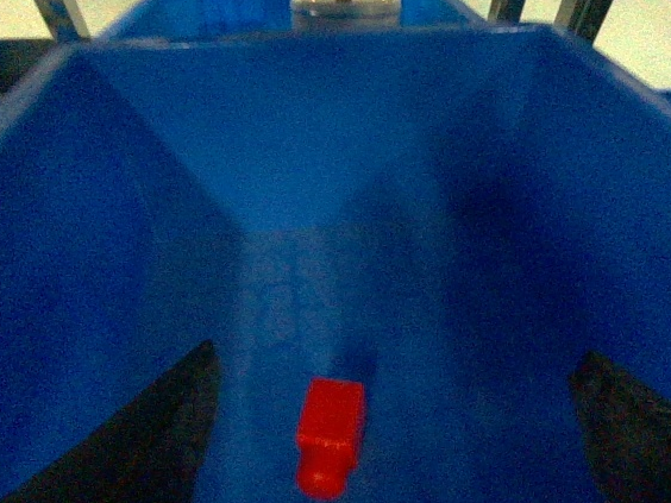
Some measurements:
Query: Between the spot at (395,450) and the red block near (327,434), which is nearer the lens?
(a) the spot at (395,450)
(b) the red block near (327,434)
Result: b
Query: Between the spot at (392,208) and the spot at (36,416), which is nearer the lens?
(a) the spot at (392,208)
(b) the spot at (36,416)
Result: b
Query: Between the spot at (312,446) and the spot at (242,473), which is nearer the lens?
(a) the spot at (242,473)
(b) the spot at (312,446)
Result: b
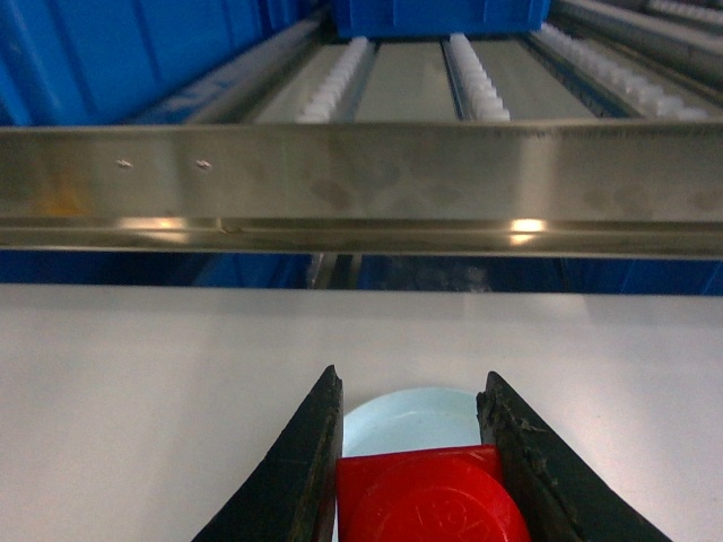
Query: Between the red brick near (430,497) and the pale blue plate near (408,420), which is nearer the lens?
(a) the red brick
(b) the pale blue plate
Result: a
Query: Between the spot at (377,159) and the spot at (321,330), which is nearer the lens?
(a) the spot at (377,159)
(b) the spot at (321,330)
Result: a
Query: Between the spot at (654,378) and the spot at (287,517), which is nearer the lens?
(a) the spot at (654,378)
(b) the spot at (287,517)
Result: b
